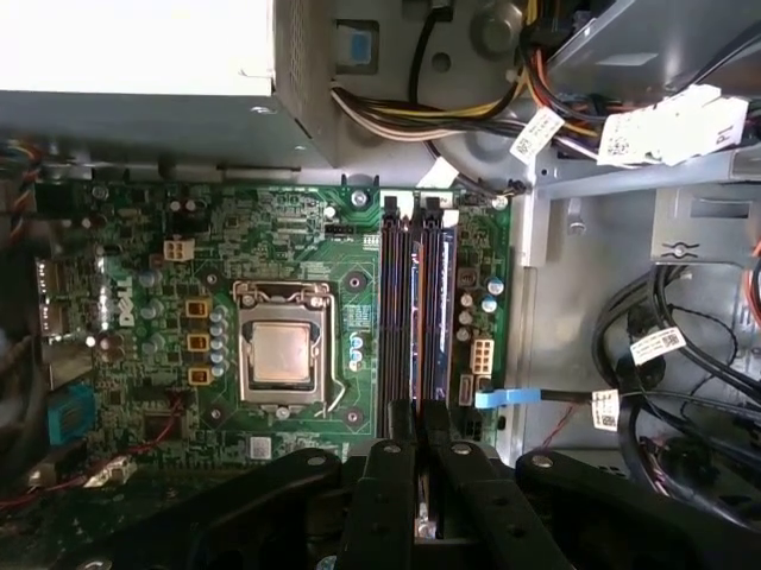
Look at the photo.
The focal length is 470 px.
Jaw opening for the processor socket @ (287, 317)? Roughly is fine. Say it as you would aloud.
Two inches.
